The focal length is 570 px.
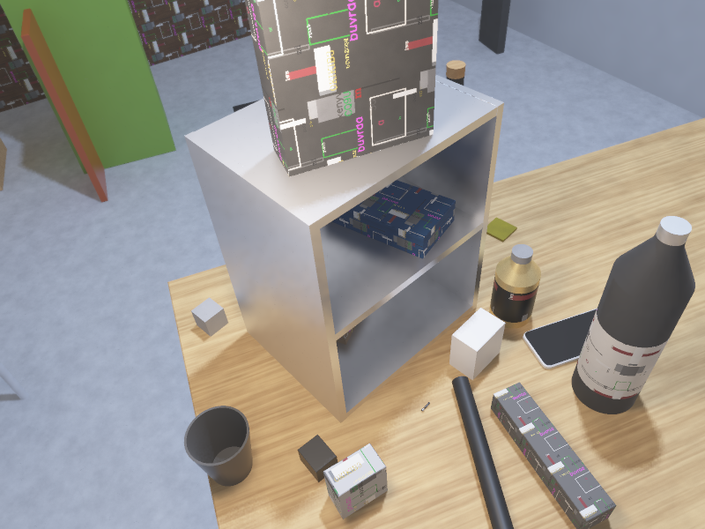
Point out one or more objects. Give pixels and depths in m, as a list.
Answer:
- box (402, 218): 0.759 m
- bottle (634, 319): 0.652 m
- block (210, 316): 0.914 m

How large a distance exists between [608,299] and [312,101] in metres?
0.417

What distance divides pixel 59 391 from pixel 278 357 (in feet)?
4.906

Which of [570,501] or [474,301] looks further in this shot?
[474,301]

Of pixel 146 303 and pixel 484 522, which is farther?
pixel 146 303

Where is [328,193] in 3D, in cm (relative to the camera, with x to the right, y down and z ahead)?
(-2.5, -7.2, 57.6)

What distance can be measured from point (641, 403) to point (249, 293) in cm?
57.4

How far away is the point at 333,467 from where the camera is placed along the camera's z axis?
2.258 feet

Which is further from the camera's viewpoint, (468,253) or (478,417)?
(468,253)

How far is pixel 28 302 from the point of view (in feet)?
7.635

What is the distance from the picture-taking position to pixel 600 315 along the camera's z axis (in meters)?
0.703

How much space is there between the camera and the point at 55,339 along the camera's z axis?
2182 mm

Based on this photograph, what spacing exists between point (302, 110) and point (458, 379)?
1.498ft

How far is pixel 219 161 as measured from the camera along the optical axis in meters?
0.628

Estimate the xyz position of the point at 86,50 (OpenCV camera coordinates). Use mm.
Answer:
(-1201, -966, 2569)

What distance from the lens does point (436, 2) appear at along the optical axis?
1.751ft

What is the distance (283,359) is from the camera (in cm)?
85.9

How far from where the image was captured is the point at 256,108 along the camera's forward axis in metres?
0.704
